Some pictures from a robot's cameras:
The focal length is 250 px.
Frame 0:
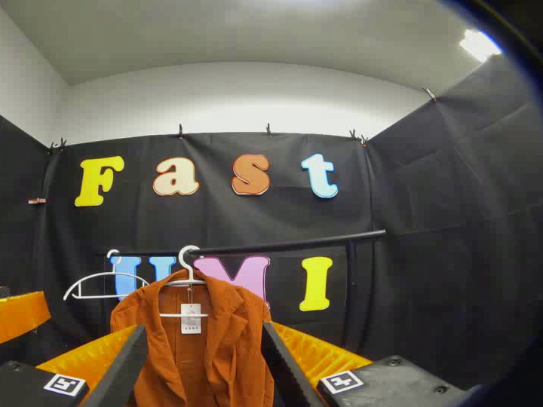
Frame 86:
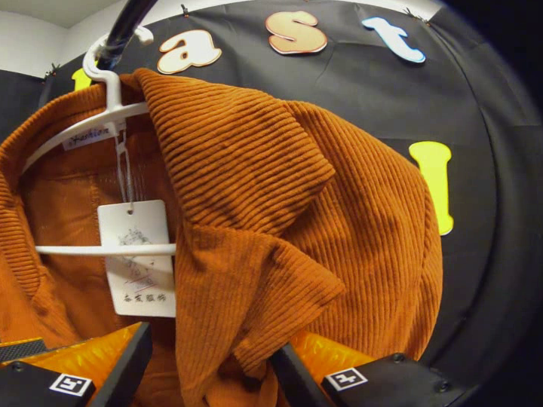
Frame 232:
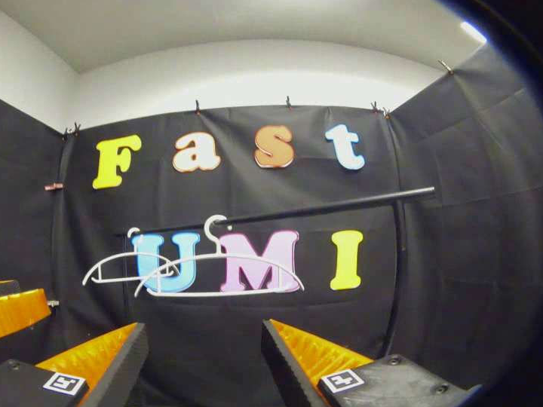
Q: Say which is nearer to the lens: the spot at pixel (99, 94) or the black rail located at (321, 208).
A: The black rail located at (321, 208).
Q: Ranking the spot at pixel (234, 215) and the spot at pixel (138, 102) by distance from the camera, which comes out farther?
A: The spot at pixel (138, 102).
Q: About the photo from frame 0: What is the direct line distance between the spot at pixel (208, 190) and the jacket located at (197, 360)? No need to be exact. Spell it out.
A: Nine hundred eight millimetres.
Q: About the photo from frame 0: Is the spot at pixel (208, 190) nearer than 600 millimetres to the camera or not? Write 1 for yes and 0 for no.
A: 0
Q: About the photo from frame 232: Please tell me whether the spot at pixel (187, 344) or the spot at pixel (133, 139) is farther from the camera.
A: The spot at pixel (133, 139).
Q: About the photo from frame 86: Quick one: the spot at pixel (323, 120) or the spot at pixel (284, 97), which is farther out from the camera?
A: The spot at pixel (284, 97).
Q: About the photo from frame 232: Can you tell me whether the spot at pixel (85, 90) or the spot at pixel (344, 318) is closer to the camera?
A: The spot at pixel (344, 318).
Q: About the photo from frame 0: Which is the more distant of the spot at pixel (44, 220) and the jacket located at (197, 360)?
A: The spot at pixel (44, 220).
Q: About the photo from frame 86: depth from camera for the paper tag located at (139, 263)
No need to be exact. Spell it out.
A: One hundred thirty-six millimetres.
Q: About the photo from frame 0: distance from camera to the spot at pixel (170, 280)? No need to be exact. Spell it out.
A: Five hundred two millimetres.
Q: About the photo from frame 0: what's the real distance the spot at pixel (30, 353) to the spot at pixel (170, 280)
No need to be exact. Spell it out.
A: One thousand one hundred eleven millimetres.
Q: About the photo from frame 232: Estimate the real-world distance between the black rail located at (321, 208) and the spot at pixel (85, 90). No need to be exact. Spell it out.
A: Two thousand five hundred thirty-six millimetres.
